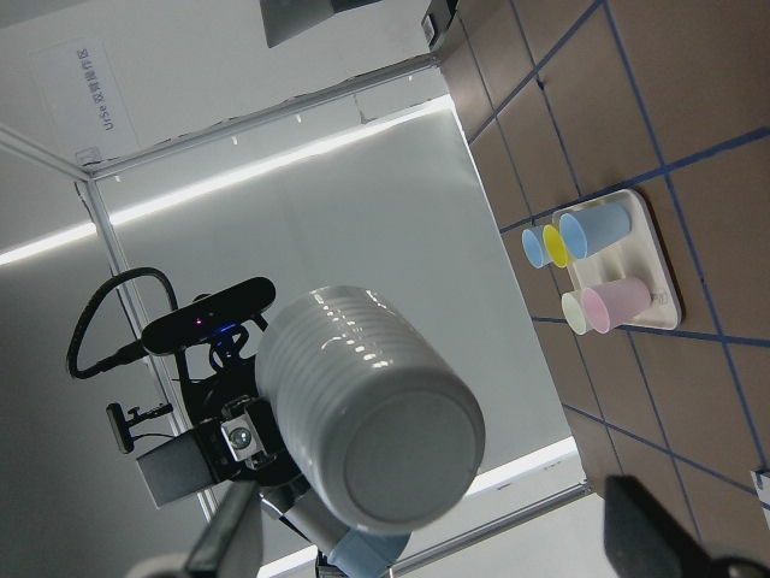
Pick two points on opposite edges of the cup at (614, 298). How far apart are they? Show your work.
Physical size ≈ 6.6 cm
Opposite edges: (607, 283), (626, 322)
Size in pixels = √((626 − 607)² + (322 − 283)²) = 43 px
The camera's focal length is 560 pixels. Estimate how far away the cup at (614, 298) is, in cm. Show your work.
Depth = focal length × physical size / size in pixels = 560 × 6.6 / 43 = 86.0 cm
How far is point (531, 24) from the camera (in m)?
0.926
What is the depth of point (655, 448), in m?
1.050
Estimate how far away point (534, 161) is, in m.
1.104
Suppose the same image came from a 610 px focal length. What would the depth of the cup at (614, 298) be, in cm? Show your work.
Depth = focal length × physical size / size in pixels = 610 × 6.6 / 43 = 93.6 cm
